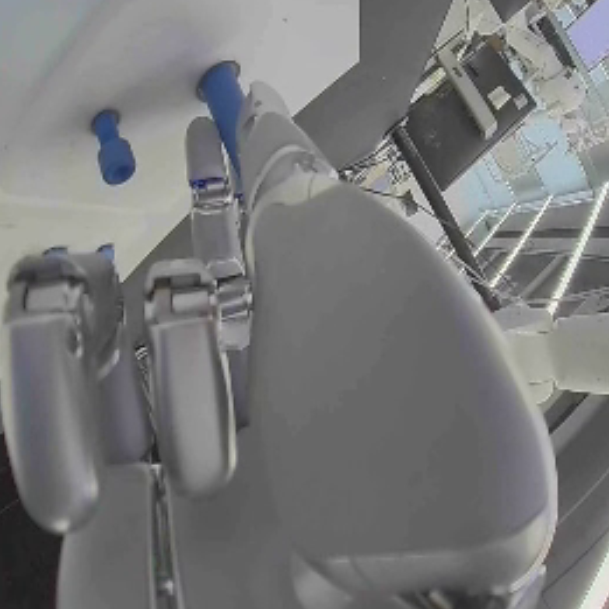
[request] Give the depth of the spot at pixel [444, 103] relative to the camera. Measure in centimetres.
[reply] 111.3 cm
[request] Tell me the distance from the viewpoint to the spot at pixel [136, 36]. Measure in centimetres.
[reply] 7.9 cm
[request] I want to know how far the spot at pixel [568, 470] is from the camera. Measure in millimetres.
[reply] 2211 mm
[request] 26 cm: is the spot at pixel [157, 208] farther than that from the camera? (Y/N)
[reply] N
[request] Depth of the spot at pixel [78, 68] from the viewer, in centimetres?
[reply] 7.4 cm
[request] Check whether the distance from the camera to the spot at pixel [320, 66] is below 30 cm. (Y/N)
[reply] Y
